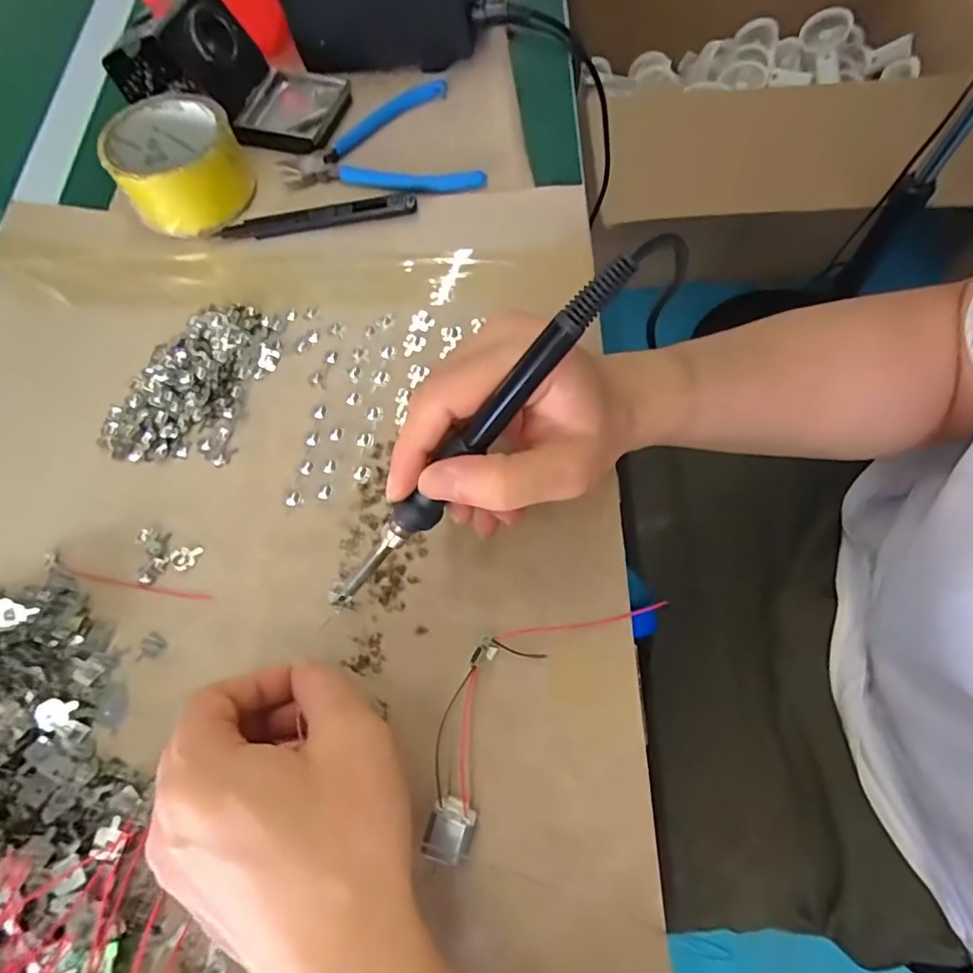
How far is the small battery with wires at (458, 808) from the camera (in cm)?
27.4
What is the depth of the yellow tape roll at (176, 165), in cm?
39.9
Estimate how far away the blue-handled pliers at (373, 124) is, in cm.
41.9
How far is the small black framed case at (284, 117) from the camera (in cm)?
43.9
